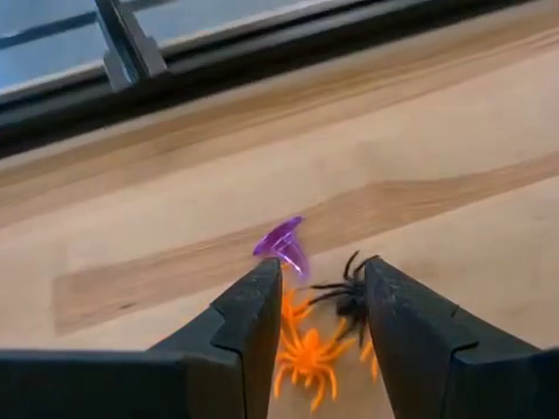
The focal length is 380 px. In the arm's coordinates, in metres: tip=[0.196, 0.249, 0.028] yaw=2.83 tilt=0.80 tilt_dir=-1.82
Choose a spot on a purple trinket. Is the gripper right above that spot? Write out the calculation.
Purple trinket: at (281, 242)
Going straight down, the gripper lands at: (326, 307)
Error right in the picture ≈ -0.018 m
Error up in the picture ≈ 0.026 m
Picture right, in the arm's axes = (cos(yaw), sin(yaw)) = (cos(2.83), sin(2.83)) = (-0.952, 0.307)
Picture up, in the arm's axes = (-sin(yaw), cos(yaw)) = (-0.307, -0.952)
Move = error right * picture right + error up * picture up = -0.018 * (-0.952, 0.307) + 0.026 * (-0.307, -0.952) = (0.009, -0.030) m
New position = tip + move = (0.196, 0.249) + (0.009, -0.030) = (0.205, 0.219) m
Distance to move = sqrt(0.009^2 + (-0.030)^2) = 0.031 m
Lined up (within 0.02 m)? 0.031 >= 0.02, so no
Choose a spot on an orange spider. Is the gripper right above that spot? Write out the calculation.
Orange spider: at (308, 348)
Going straight down, the gripper lands at: (326, 307)
Error right in the picture ≈ -0.007 m
Error up in the picture ≈ -0.016 m
Picture right, in the arm's axes = (cos(yaw), sin(yaw)) = (cos(2.83), sin(2.83)) = (-0.952, 0.307)
Picture up, in the arm's axes = (-sin(yaw), cos(yaw)) = (-0.307, -0.952)
Move = error right * picture right + error up * picture up = -0.007 * (-0.952, 0.307) + (-0.016) * (-0.307, -0.952) = (0.012, 0.013) m
New position = tip + move = (0.196, 0.249) + (0.012, 0.013) = (0.208, 0.262) m
Distance to move = sqrt(0.012^2 + 0.013^2) = 0.018 m
Lined up (within 0.02 m)? 0.018 < 0.02, so yes
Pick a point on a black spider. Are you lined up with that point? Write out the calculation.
Black spider: at (351, 295)
Going straight down, the gripper lands at: (326, 307)
Error right in the picture ≈ 0.009 m
Error up in the picture ≈ 0.004 m
Picture right, in the arm's axes = (cos(yaw), sin(yaw)) = (cos(2.83), sin(2.83)) = (-0.952, 0.307)
Picture up, in the arm's axes = (-sin(yaw), cos(yaw)) = (-0.307, -0.952)
Move = error right * picture right + error up * picture up = 0.009 * (-0.952, 0.307) + 0.004 * (-0.307, -0.952) = (-0.010, -0.001) m
New position = tip + move = (0.196, 0.249) + (-0.010, -0.001) = (0.186, 0.248) m
Distance to move = sqrt((-0.010)^2 + (-0.001)^2) = 0.010 m
Lined up (within 0.02 m)? 0.010 < 0.02, so yes
